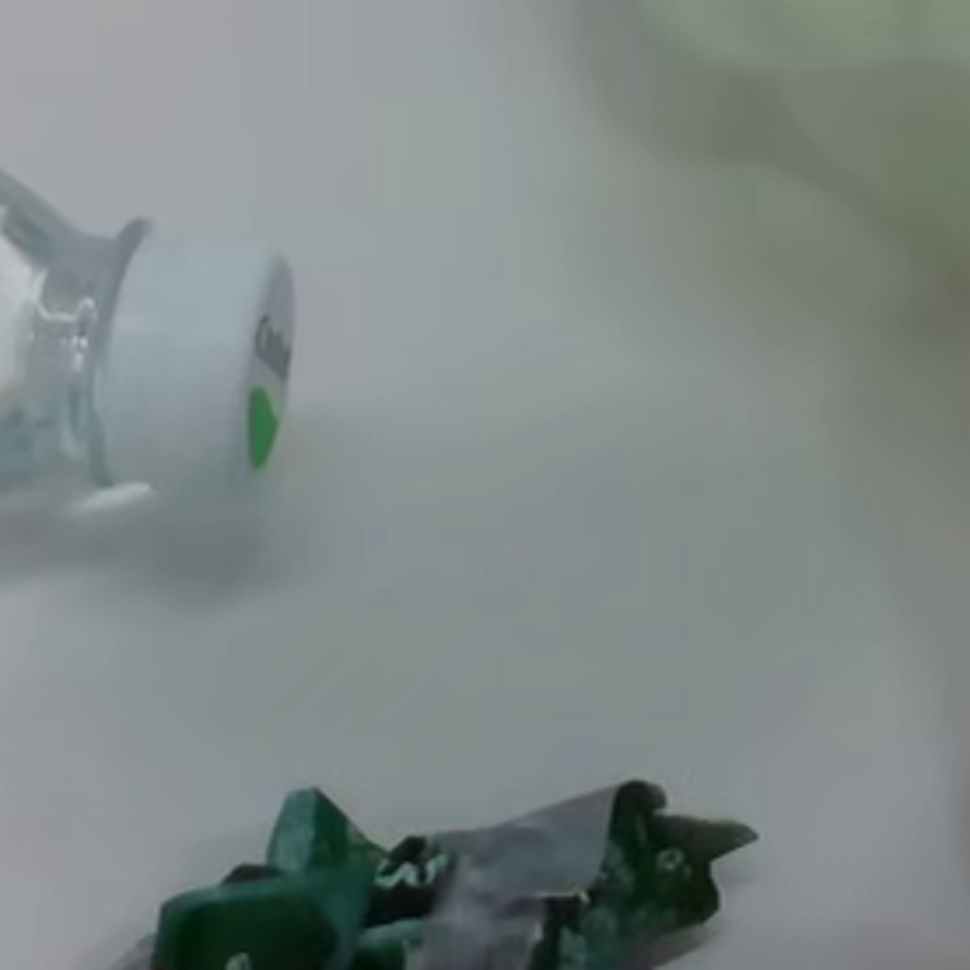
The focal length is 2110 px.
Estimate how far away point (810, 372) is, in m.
0.307
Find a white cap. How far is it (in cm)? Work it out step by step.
Location: (194, 358)
Endpoints: (176, 490), (211, 244)
Span in pixels = √((211 − 176)² + (490 − 244)²) = 248 px
Physical span ≈ 3.0 cm
Depth = focal length × physical span / span in pixels = 2110 × 3.0 / 248 = 25.5 cm
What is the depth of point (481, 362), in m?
0.306
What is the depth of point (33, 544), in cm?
28.2
